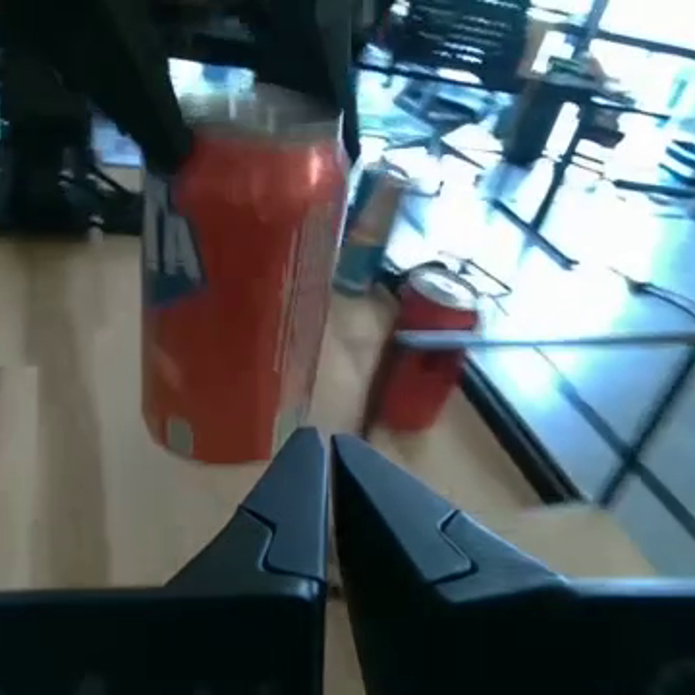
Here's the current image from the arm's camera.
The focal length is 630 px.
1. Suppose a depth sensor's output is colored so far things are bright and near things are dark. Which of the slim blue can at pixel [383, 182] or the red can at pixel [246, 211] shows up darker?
the red can
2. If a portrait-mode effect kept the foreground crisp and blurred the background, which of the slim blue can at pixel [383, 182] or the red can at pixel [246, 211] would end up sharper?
the red can
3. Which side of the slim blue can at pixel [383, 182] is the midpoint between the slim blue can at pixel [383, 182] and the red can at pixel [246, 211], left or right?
left
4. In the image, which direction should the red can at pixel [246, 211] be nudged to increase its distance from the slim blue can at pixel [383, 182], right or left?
left
